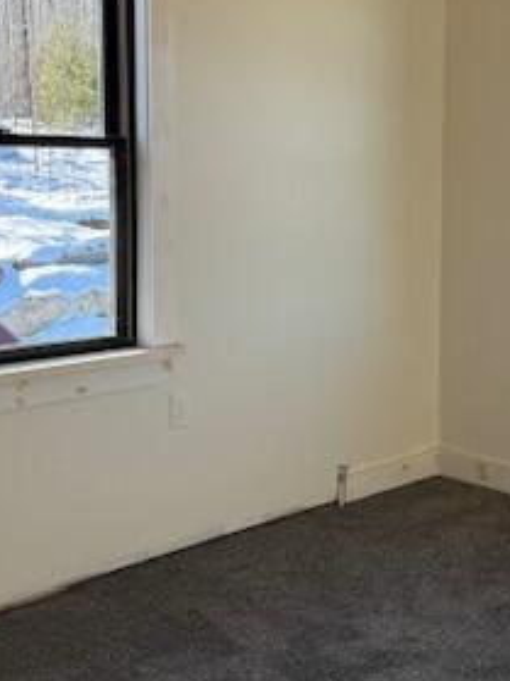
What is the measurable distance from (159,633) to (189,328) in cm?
105

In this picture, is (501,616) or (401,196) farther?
(401,196)

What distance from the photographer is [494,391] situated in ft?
15.1

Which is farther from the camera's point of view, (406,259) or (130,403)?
(406,259)

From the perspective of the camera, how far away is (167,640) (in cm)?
323

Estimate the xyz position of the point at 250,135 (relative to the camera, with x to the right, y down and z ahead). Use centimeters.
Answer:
(-2, -74, 392)

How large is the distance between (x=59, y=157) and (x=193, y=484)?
1.24 metres

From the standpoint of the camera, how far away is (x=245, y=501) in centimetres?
412

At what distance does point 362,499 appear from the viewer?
4.47 m

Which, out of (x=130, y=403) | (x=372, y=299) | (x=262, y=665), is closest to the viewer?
(x=262, y=665)

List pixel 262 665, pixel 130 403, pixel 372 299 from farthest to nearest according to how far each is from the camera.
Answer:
pixel 372 299 > pixel 130 403 > pixel 262 665

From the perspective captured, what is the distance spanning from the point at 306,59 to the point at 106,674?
7.43ft

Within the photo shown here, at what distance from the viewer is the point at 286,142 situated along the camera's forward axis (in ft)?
13.3

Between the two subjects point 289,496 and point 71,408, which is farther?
point 289,496

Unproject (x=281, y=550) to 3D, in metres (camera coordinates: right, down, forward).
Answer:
(0.10, 0.73, 3.92)

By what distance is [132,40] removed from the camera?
3584 millimetres

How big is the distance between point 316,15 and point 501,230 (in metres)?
1.18

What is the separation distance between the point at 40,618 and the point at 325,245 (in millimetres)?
1724

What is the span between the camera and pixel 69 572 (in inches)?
142

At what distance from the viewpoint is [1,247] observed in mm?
3431

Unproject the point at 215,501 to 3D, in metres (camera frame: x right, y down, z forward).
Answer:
(-0.14, 0.57, 4.02)

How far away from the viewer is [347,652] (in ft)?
10.3

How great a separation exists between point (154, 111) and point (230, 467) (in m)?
1.31
